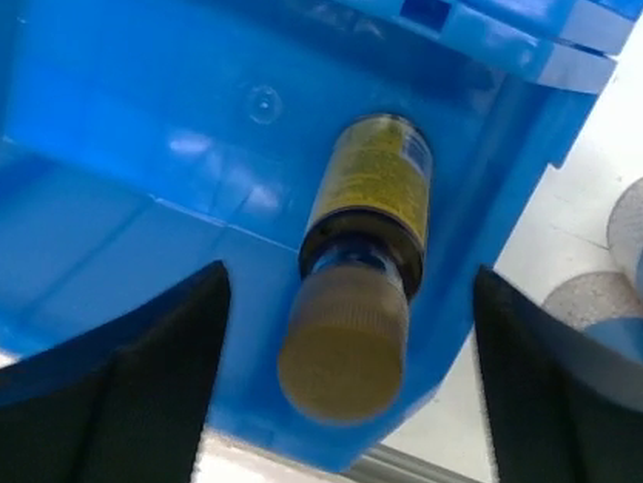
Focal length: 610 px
The camera is separated from the point at (x=378, y=209) by 169 millimetres.
The camera sees the point at (x=540, y=65) at a depth of 139 millimetres.
Of the point at (x=62, y=221) and the point at (x=196, y=403), the lower depth value goes to the point at (x=196, y=403).
The estimated distance from the point at (x=612, y=428) to the point at (x=640, y=349) is 185 millimetres.
Seen from the camera, the point at (x=640, y=349) lies at a depth of 220 millimetres.
From where the picture was taken, the point at (x=612, y=428) is about 61 millimetres away.
From the viewpoint of this photo, the point at (x=188, y=385) is 123 millimetres away.
